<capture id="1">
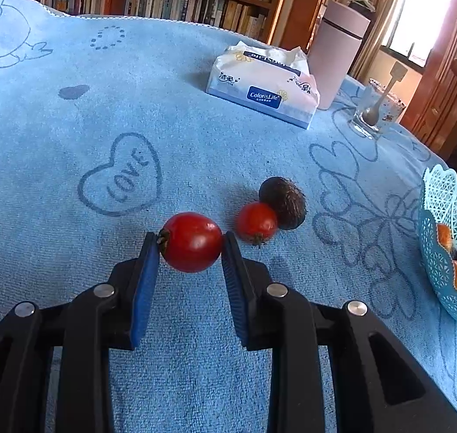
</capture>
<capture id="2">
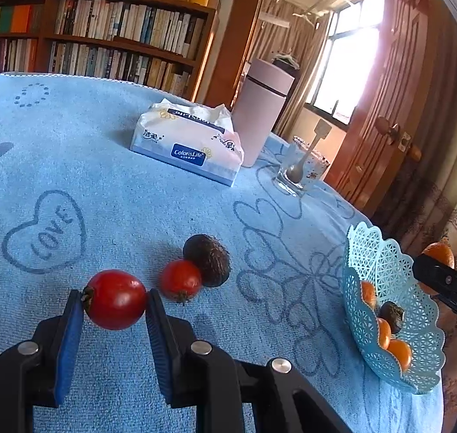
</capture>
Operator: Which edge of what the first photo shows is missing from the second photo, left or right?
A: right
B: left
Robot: B
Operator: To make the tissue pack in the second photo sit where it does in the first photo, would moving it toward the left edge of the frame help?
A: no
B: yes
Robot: A
